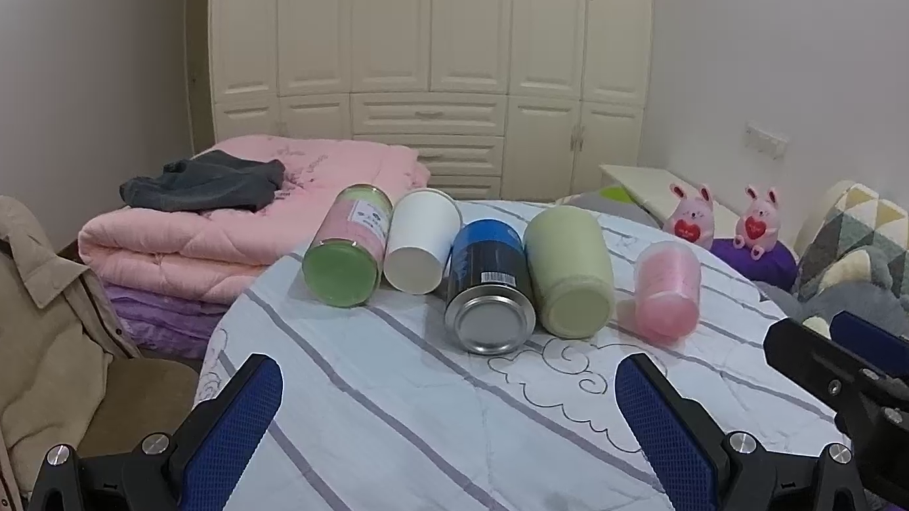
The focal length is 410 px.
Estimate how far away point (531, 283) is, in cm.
31.9
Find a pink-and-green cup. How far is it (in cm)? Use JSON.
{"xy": [347, 256], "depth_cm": 31.7}
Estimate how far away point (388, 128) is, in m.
1.998
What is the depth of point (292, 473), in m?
0.183
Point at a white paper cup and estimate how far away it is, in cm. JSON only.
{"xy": [421, 241], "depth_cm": 34.4}
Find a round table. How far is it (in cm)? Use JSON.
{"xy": [429, 472], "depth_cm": 19.3}
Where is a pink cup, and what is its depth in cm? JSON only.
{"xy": [667, 298], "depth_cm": 27.7}
